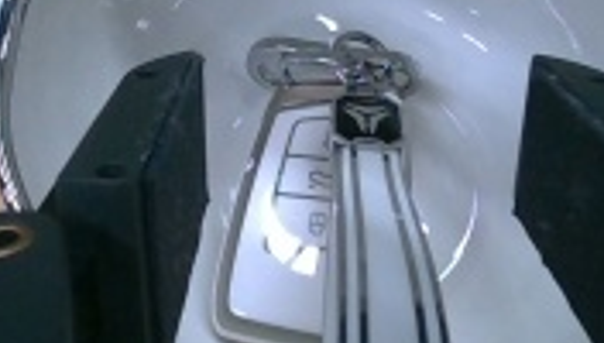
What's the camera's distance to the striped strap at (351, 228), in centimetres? Its depth is about 13.4 cm.
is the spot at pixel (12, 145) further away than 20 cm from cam no
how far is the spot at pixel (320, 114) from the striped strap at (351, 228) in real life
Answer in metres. About 0.049 m, straight-line.
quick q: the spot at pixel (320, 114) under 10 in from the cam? yes
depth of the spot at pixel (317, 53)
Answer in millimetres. 182 mm, roughly.
